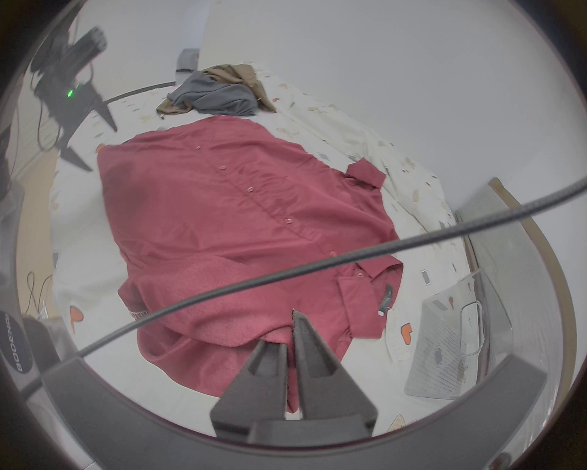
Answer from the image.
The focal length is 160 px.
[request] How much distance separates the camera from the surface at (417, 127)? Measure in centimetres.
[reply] 69.2 cm
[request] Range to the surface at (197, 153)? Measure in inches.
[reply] 11.8 in
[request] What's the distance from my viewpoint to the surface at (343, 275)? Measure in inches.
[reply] 9.4 in
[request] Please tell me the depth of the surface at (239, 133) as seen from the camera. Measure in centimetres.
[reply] 37.8 cm
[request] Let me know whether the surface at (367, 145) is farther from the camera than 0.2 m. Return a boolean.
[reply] True
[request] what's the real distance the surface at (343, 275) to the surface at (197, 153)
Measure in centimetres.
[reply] 38.8 cm
